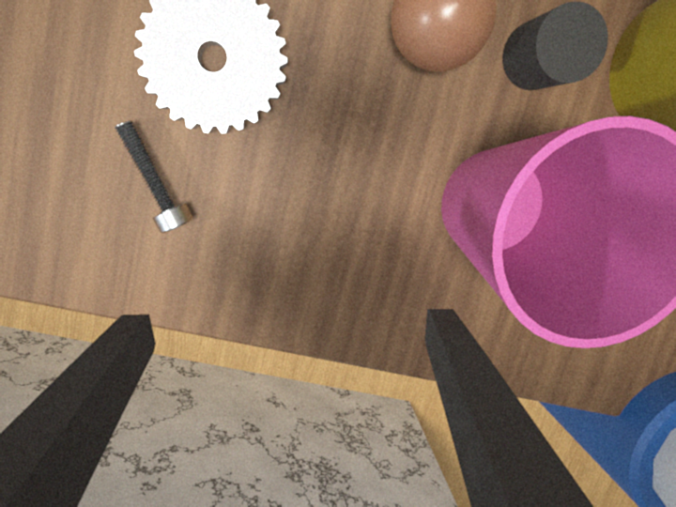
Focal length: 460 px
(1) Looking at this photo, what's the depth of the gear at 182,65 in mm?
Solution: The range from the camera to the gear at 182,65 is 183 mm.
(2) Distance from the gear at 182,65 to the ball at 441,31 in mm?
Solution: The distance separating the ball at 441,31 and the gear at 182,65 is roughly 101 mm.
(3) Let me check the distance from the cap at 556,47 to the cup at 574,228. Use mm.
Solution: The estimated distance from the cup at 574,228 to the cap at 556,47 is 74 mm.
(4) Estimate how far the point at 78,207 lies from the point at 507,287 in the physical scene. Use mm.
Solution: The vector from the point at 507,287 to the point at 78,207 has a length of 179 mm.
(5) Estimate the distance between the camera and the cup at 574,228. Use mm.
Solution: The estimated depth of the cup at 574,228 from the camera is 198 mm.
(6) How much distance separates the camera from the ball at 441,31 in mm?
Solution: In this image, the depth of the ball at 441,31 is roughly 164 mm.
